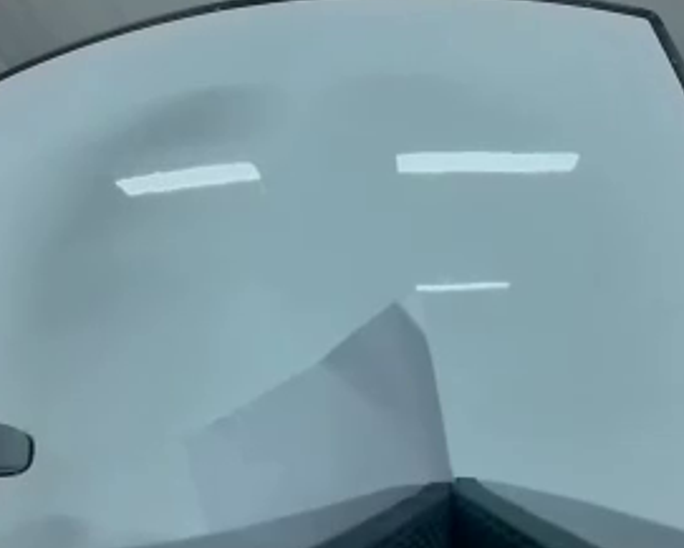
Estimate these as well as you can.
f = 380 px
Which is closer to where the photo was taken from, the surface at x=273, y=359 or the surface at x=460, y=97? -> the surface at x=273, y=359
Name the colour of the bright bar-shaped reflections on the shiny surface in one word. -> White
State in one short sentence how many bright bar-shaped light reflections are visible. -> There are three bright bar-shaped light reflections.
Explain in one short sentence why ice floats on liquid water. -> Ice floats because it is less dense than liquid water.
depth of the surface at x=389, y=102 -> roughly 33.3 centimetres
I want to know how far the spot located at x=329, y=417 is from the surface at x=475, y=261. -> roughly 14.9 centimetres
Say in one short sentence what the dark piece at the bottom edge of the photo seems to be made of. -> It seems to be made of dark plastic or rubber.
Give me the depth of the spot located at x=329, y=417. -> roughly 24.2 centimetres
